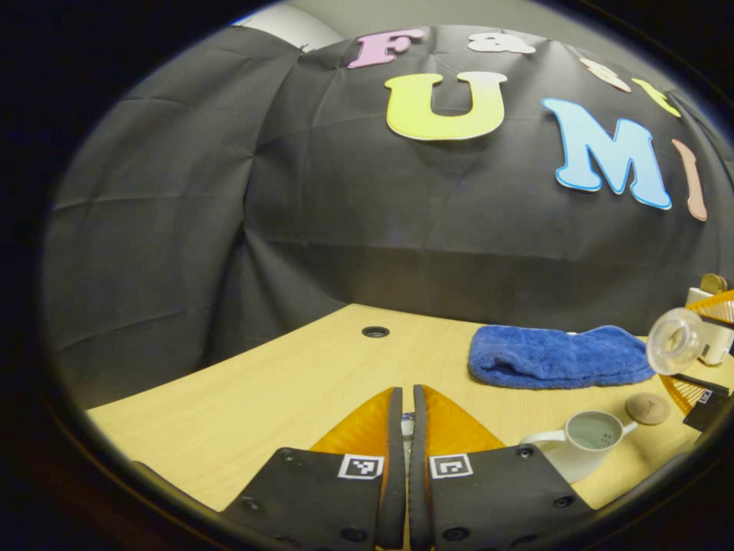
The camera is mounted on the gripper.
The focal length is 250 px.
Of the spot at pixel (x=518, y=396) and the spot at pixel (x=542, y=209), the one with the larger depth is the spot at pixel (x=542, y=209).
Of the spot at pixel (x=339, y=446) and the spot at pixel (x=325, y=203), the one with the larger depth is the spot at pixel (x=325, y=203).
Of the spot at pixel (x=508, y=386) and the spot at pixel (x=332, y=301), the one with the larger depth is the spot at pixel (x=332, y=301).
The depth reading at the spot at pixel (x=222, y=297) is 71.9 cm.
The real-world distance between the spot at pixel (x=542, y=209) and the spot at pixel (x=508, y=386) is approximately 43.1 cm.
